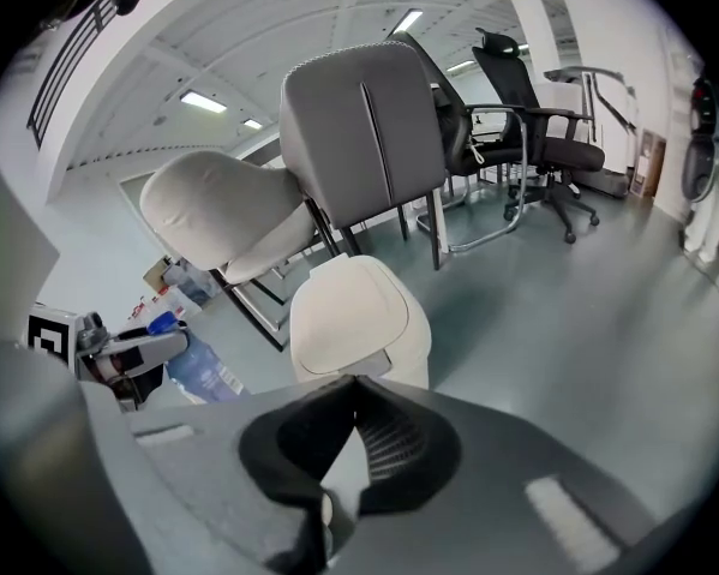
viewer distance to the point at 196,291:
217.4 cm
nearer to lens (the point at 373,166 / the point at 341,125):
the point at 341,125
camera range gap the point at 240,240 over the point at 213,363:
22.4 cm
